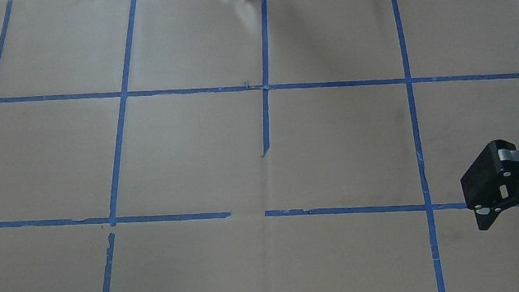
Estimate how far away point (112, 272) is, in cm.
85.9
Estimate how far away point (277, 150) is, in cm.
92.9
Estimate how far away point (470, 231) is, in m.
0.858
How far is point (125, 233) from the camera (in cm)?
88.2
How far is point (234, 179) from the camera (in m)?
0.909
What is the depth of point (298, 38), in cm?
102.8
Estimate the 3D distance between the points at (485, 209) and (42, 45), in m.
0.873
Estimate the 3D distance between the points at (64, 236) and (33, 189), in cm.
10.4
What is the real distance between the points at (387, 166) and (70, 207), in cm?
50.7
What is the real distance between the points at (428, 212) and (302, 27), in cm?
41.5
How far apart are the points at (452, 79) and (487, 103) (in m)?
0.070
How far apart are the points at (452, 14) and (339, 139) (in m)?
0.335
